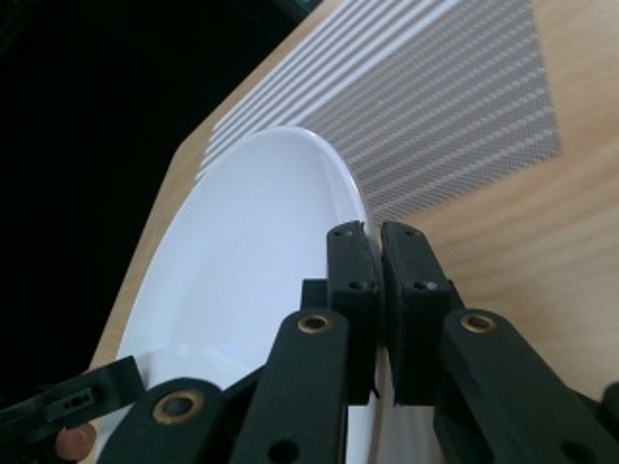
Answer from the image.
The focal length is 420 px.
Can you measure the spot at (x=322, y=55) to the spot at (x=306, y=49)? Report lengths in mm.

54 mm or so.

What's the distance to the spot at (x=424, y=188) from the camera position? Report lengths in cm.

I'd say 21.8 cm.

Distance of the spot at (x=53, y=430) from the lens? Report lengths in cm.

It's roughly 21.1 cm from the lens.

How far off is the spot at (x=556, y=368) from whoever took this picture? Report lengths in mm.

I'd estimate 132 mm.

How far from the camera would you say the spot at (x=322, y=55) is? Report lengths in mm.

The spot at (x=322, y=55) sits about 413 mm away.

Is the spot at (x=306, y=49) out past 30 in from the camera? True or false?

false

